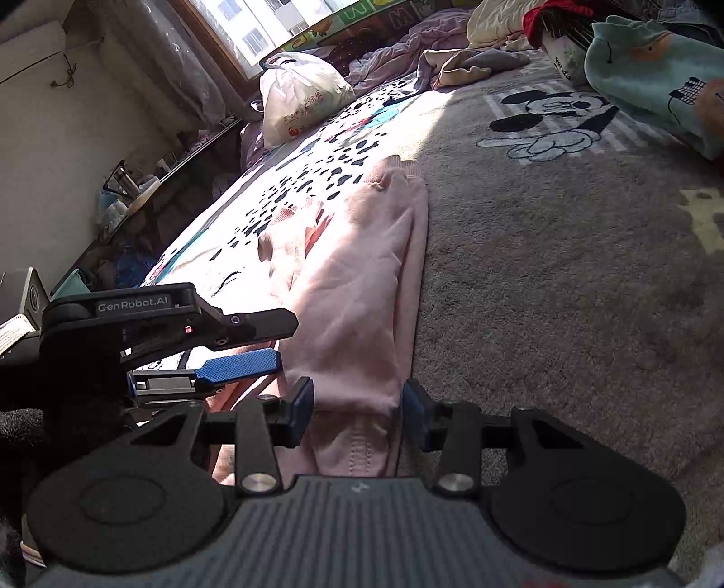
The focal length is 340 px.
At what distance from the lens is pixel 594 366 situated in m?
0.12

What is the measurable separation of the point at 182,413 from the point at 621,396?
16.2 centimetres

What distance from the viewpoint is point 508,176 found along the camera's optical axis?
259 millimetres

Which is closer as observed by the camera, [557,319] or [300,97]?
[557,319]

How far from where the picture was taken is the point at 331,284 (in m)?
0.24

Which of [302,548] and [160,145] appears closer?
[302,548]

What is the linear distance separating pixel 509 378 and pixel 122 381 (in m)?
0.19

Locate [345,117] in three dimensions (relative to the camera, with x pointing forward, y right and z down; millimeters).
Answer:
(888, -37, -558)

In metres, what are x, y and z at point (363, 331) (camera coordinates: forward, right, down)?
(0.192, 0.003, 0.015)

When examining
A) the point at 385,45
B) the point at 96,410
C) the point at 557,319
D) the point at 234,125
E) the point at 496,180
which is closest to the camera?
the point at 96,410

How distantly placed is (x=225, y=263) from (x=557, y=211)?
422 mm

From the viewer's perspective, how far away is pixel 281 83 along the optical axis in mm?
1056

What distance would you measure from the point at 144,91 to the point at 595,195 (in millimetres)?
2570

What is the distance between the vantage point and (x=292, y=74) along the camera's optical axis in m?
0.98

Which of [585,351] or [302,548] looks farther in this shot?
[585,351]

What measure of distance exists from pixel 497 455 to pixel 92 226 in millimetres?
2142

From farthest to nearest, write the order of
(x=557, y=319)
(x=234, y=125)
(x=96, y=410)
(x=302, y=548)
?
(x=234, y=125) > (x=557, y=319) > (x=96, y=410) > (x=302, y=548)

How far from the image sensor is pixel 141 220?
1.30m

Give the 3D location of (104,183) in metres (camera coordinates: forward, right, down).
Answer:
(1.461, -1.485, -0.714)

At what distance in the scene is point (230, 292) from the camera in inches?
14.89

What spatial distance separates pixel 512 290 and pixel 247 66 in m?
2.10

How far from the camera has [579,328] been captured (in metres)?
0.14

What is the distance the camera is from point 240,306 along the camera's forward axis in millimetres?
335
